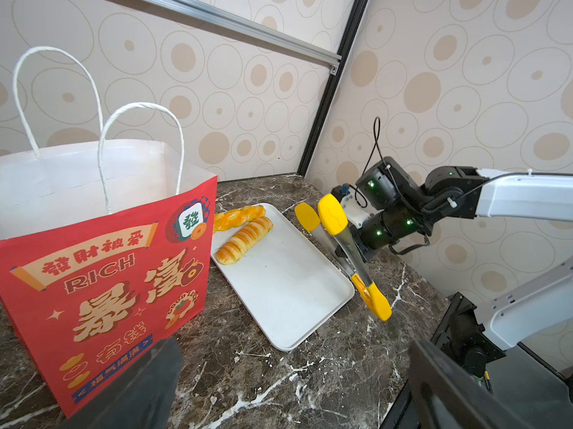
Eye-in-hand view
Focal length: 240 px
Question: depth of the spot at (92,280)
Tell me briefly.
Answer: Estimated at 235 mm.

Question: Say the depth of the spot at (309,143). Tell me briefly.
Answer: The spot at (309,143) sits about 1033 mm away.

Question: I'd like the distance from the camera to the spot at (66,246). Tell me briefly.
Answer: 202 mm, roughly.

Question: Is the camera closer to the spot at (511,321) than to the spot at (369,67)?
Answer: Yes

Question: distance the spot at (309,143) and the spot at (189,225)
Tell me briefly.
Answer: Around 821 mm, point to point.

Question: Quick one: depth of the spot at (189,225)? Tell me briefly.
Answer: It's roughly 301 mm from the lens.

